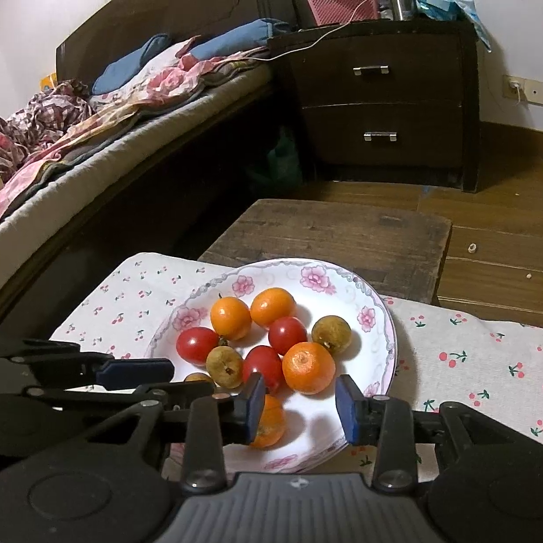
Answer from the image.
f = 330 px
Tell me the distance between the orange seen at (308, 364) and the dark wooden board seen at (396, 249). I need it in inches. Best guess: 7.3 inches.
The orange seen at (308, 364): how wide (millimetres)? I'd say 33 millimetres.
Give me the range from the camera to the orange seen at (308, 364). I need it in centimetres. Approximately 20.3 centimetres.
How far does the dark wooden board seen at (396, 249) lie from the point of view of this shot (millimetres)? 329 millimetres or so.
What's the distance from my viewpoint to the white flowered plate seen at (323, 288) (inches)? About 10.4 inches from the camera.
